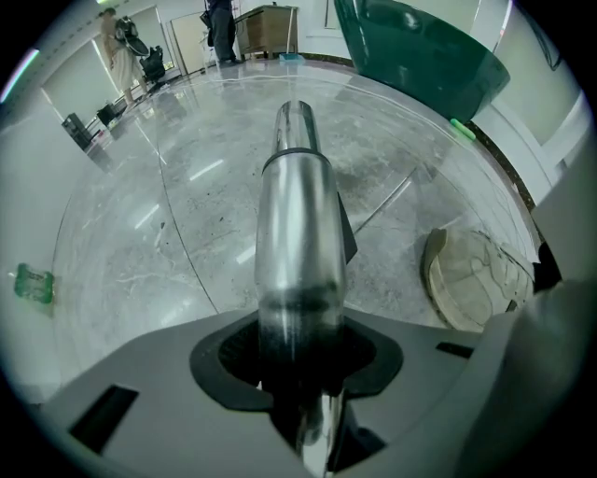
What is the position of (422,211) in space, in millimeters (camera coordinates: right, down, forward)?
(173, -36, 157)

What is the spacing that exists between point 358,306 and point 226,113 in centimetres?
44.6

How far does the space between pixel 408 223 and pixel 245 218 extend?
19.1 centimetres

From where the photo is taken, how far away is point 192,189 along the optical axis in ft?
0.527

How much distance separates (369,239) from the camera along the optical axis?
13.9cm

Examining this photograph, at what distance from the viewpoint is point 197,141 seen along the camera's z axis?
0.676 ft

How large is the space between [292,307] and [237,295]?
0.065 meters

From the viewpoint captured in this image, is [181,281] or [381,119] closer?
[181,281]

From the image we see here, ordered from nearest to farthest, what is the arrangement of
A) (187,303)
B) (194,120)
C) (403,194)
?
(187,303) → (403,194) → (194,120)

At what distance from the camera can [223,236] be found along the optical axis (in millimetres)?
137

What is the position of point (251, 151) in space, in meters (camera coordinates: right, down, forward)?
(-0.068, -0.129, 0.188)

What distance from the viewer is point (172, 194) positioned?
15.7cm

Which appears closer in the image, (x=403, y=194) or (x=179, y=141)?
(x=403, y=194)

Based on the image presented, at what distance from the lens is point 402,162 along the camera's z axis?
7.63 inches

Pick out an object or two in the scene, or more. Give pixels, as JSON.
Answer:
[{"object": "wand", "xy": [298, 234]}, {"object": "pale shoe", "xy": [477, 280]}]

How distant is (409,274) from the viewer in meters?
0.125

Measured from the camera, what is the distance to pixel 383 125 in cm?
24.8

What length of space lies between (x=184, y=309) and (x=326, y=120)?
370mm
